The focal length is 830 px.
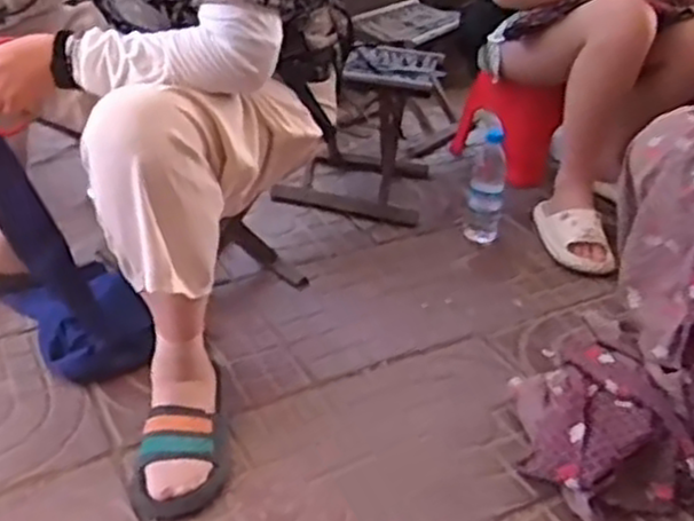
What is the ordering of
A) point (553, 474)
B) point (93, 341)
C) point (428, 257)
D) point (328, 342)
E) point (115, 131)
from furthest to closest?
point (428, 257), point (328, 342), point (93, 341), point (553, 474), point (115, 131)

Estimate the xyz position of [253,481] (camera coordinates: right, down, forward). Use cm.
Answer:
(-12.9, 28.8, 116.0)

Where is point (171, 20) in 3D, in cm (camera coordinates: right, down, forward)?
(-23.8, -32.3, 106.0)

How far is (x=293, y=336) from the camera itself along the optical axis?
142.8 centimetres

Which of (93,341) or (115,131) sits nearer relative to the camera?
(115,131)

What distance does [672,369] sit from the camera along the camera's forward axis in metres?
1.163

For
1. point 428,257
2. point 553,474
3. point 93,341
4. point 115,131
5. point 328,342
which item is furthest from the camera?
point 428,257

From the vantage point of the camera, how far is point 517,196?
1.898 metres

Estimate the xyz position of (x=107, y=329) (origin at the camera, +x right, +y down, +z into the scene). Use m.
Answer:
(-0.396, 0.108, 1.362)

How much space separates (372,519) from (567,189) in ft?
3.061

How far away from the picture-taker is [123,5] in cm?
108.2

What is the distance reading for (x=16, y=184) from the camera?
118.7 centimetres

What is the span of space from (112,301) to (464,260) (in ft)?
2.284

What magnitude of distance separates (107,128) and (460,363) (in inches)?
28.78

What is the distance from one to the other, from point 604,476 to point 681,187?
38.0 centimetres

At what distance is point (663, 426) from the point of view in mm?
1174

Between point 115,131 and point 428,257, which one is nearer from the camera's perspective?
point 115,131

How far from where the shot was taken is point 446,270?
1.654 meters

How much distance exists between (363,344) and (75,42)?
69.4 centimetres

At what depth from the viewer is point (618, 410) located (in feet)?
3.844

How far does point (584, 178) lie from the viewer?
1776 mm

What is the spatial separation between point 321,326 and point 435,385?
220 millimetres

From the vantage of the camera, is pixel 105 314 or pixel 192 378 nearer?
pixel 192 378
